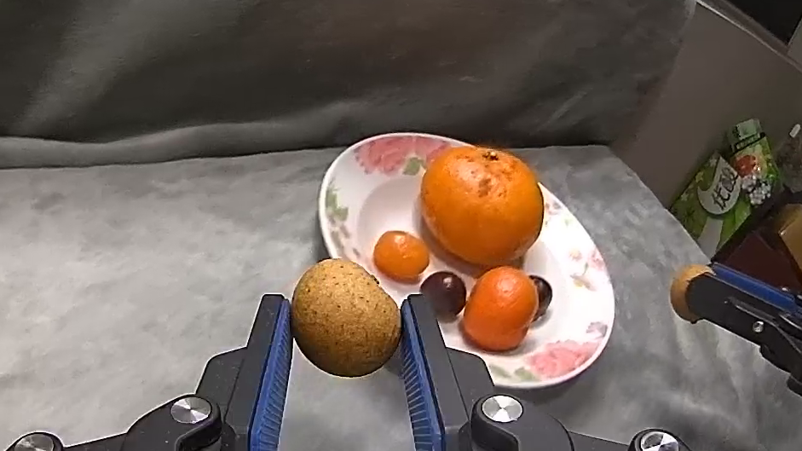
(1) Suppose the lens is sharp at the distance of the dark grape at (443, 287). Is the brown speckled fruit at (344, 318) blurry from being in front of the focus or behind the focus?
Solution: in front of the focus
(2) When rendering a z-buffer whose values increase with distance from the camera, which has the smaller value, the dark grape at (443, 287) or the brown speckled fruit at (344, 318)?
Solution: the brown speckled fruit
